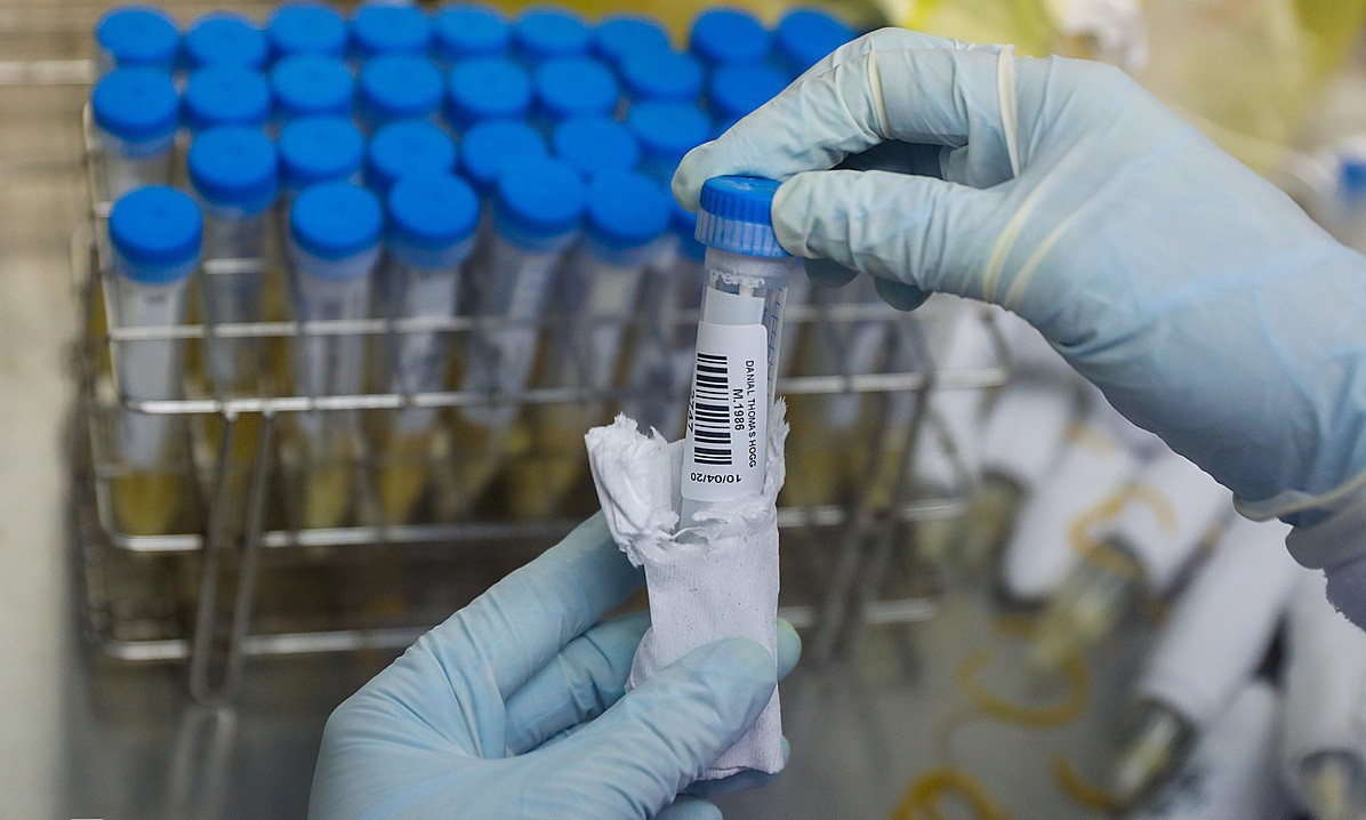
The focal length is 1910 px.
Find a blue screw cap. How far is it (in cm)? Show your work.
Pixel: (739, 216)
Edge pixels: (705, 182), (780, 257)
Size in pixels = √((780 - 705)² + (257 - 182)²) = 106 px
Actual size ≈ 2.4 cm
Depth = focal length × actual size / size in pixels = 1910 × 2.4 / 106 = 43.2 cm
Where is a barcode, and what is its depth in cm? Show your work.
Pixel: (710, 411)
Edge pixels: (710, 354), (712, 464)
Size in pixels = √((712 - 710)² + (464 - 354)²) = 110 px
Actual size ≈ 2.5 cm
Depth = focal length × actual size / size in pixels = 1910 × 2.5 / 110 = 43.4 cm
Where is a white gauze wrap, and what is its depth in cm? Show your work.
Pixel: (697, 564)
Edge pixels: (632, 419), (773, 772)
Size in pixels = √((773 - 632)² + (772 - 419)²) = 380 px
Actual size ≈ 9.0 cm
Depth = focal length × actual size / size in pixels = 1910 × 9.0 / 380 = 45.2 cm
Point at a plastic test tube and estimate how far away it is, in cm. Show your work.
Pixel: (149, 361)
Edge pixels: (144, 533), (154, 186)
Size in pixels = √((154 - 144)² + (533 - 186)²) = 347 px
Actual size ≈ 10.0 cm
Depth = focal length × actual size / size in pixels = 1910 × 10.0 / 347 = 55.0 cm
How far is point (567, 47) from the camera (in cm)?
66.2
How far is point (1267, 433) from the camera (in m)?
0.449
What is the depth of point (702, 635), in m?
0.459
